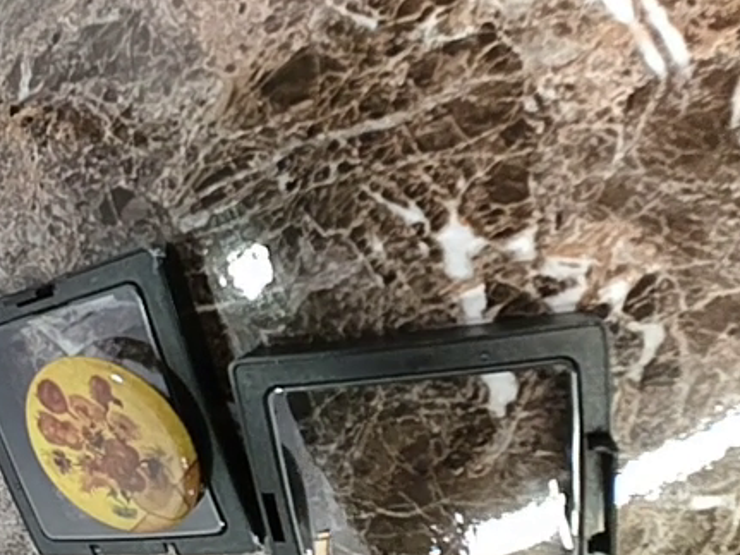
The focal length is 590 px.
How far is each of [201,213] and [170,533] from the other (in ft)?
0.236

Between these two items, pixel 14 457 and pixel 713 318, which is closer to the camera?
pixel 713 318

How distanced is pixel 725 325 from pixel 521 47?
66 millimetres

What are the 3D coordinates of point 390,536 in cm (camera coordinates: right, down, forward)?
(0.5, 5.6, 11.9)

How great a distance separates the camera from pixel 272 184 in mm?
112

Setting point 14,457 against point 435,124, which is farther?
point 14,457

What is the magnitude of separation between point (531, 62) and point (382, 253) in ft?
0.148

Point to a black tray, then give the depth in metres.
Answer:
[423, 361], 0.102 metres

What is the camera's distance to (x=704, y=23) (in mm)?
93

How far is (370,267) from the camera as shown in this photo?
111 millimetres

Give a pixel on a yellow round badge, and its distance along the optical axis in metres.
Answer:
(112, 445), 0.111 metres

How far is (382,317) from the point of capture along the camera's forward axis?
113 millimetres

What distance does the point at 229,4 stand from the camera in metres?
0.107

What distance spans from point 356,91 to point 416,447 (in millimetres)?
70

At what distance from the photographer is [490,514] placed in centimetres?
11.4

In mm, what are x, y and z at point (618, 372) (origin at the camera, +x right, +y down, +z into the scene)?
(48, 18, 107)

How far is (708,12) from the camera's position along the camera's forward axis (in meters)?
0.092

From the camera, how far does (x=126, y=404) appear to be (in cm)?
10.7
